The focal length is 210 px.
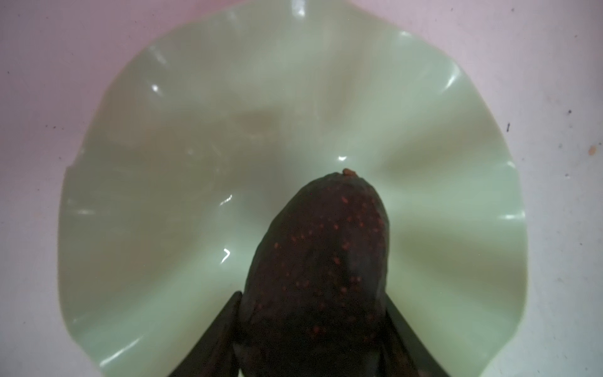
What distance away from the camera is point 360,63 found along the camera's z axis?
12.6 cm

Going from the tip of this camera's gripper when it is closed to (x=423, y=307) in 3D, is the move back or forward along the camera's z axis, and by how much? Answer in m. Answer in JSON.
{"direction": "forward", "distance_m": 0.036}

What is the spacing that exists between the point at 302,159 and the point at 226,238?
0.07m

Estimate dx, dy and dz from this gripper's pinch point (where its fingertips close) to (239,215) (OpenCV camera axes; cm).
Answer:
(-4.2, -3.2, 5.2)

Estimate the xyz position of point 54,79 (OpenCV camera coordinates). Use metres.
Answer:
(-0.168, -0.067, 0.142)

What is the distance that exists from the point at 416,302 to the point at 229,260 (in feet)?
0.42

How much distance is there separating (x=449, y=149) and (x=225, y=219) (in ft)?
0.51

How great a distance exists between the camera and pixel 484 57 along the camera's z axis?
15.4 cm

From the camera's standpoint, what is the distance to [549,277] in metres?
0.17

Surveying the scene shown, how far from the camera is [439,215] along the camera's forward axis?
12.7 cm

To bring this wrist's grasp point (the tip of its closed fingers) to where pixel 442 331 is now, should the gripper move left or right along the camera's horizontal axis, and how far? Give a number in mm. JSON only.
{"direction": "right", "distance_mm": 83}

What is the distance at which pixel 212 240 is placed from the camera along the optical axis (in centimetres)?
14.4

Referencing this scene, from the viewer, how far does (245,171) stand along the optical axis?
0.13 m

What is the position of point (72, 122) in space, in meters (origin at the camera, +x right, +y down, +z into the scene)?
(-0.156, -0.040, 0.143)

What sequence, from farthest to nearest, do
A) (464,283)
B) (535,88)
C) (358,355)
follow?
(535,88), (464,283), (358,355)

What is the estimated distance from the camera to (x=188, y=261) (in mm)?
132

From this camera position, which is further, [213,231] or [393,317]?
[213,231]

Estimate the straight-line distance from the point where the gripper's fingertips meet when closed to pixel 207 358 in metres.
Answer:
0.05

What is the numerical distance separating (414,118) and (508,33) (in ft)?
0.34

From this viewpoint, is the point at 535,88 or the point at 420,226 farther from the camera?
the point at 535,88

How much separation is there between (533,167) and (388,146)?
5.14 inches

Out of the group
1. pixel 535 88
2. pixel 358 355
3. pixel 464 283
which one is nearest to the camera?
pixel 358 355

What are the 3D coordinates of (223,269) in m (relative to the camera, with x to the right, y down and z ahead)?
(-0.056, 0.056, 0.151)

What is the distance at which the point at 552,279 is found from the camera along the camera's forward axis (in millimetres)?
175

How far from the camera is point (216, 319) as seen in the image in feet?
0.23

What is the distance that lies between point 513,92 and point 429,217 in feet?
0.39

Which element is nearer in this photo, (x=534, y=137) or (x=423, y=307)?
(x=423, y=307)
